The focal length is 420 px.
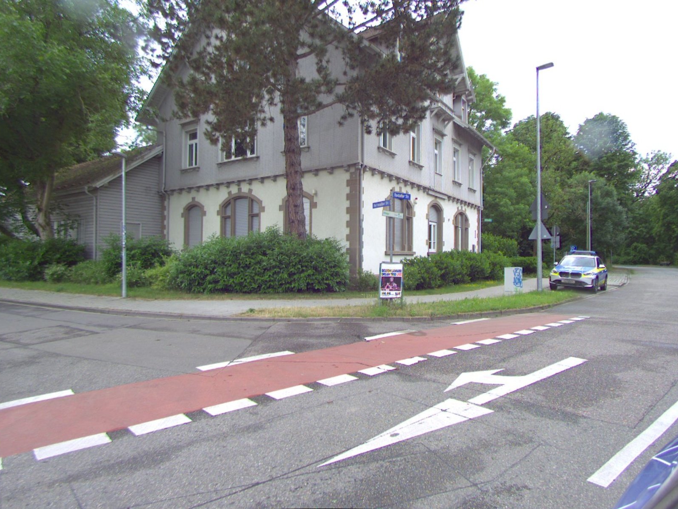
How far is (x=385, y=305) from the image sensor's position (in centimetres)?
1051

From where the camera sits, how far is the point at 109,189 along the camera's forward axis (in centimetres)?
2127

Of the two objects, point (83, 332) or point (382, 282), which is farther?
point (382, 282)

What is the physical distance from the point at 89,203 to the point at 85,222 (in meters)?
0.97

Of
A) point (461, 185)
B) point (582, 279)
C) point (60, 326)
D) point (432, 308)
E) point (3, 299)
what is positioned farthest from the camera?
point (461, 185)

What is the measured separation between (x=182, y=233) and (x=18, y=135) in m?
8.20

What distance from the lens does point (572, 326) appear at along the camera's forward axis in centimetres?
895

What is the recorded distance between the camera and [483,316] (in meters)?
10.6

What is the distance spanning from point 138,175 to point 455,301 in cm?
1841

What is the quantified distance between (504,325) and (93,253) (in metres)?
19.7

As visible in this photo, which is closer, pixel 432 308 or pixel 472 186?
pixel 432 308

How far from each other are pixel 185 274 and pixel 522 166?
39209mm

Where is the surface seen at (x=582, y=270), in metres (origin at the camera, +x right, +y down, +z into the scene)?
(10.39, 0.66, 18.29)

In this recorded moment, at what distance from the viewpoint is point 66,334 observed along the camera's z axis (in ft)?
26.5

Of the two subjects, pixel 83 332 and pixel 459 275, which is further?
pixel 459 275

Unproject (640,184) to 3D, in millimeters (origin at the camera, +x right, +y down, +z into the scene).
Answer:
(43174, -9669, 61420)

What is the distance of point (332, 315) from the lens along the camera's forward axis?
32.8ft

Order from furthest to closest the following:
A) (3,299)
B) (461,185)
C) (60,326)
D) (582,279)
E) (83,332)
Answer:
1. (461,185)
2. (582,279)
3. (3,299)
4. (60,326)
5. (83,332)

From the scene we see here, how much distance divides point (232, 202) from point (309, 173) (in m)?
4.84

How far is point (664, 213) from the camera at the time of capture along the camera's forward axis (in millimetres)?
76363

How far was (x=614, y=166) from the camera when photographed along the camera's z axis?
5540 cm

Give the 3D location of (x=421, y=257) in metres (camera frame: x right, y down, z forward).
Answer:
(3.70, 0.14, 19.01)

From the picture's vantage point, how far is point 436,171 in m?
22.6
